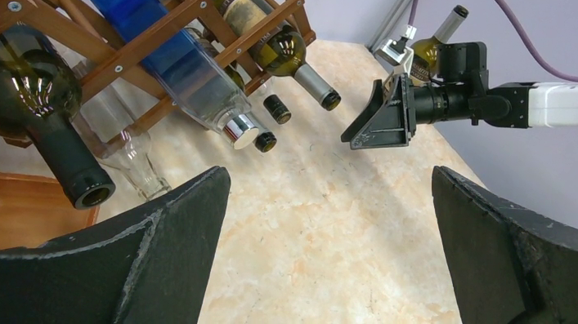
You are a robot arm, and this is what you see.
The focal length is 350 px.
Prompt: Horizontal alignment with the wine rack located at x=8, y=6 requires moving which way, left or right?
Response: left

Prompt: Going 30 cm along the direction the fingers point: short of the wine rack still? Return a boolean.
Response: false

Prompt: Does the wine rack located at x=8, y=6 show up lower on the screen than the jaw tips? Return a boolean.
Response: false

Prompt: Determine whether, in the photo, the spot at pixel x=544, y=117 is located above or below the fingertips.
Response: above

